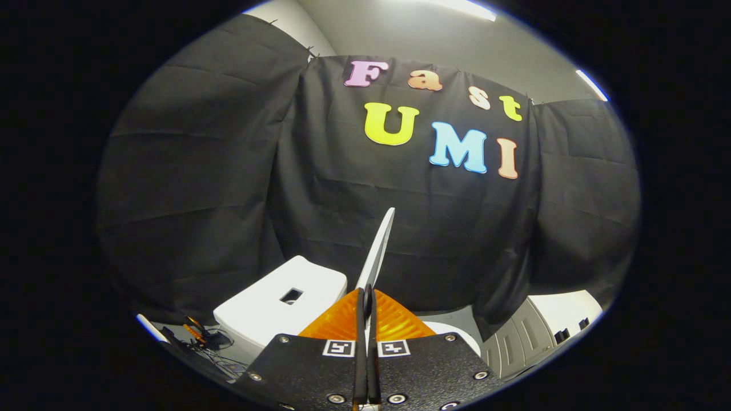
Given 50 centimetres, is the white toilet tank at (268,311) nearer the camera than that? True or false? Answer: true
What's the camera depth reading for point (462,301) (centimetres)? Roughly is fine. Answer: 113
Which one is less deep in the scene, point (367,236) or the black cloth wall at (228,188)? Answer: black cloth wall at (228,188)
